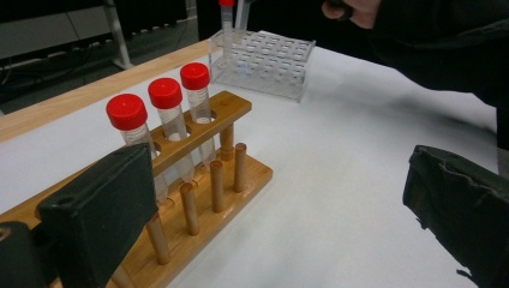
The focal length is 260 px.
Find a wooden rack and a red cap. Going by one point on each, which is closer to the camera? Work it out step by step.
Wooden rack: pixel (150, 274), depth ≈ 19.1 cm
Red cap: pixel (126, 111), depth ≈ 14.7 cm
Compare the depths: 14.7 < 19.1
Closer: red cap
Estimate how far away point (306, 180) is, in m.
0.291
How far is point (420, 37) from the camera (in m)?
0.307
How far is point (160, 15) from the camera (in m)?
2.305
